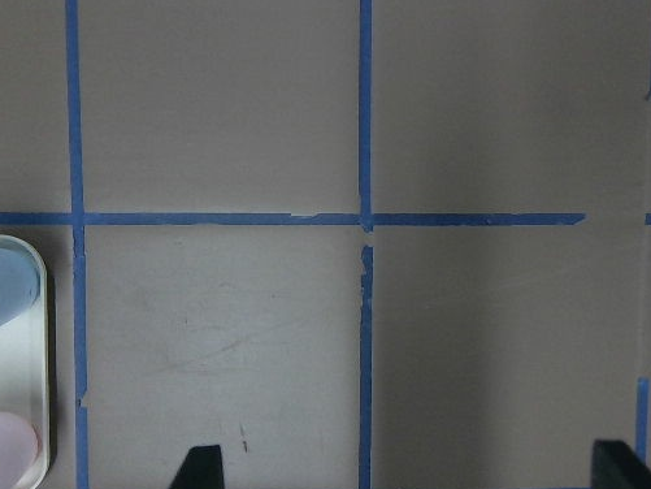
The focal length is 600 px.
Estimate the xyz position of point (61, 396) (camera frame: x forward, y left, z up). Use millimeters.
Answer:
(523, 222, -128)

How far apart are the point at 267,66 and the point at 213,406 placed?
288mm

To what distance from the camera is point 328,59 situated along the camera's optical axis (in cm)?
49.5

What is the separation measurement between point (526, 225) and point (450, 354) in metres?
0.128

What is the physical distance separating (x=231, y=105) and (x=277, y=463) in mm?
306

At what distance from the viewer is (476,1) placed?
48.8cm

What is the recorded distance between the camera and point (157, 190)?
1.662ft

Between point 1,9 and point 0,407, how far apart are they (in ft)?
1.072

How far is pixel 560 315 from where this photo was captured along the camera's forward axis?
1.667ft

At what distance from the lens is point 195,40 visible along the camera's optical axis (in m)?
0.496

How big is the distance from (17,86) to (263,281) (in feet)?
0.834

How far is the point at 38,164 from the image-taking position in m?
0.507

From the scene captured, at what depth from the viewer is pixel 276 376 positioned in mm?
518

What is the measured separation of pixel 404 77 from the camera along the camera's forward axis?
1.623 feet

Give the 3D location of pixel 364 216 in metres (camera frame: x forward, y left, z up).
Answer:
(0.505, -0.033, 0.023)

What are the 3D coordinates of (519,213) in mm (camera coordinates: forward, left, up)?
(502, -164, 26)

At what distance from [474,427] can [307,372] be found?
15.3 cm

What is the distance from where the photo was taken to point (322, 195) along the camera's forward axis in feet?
1.654
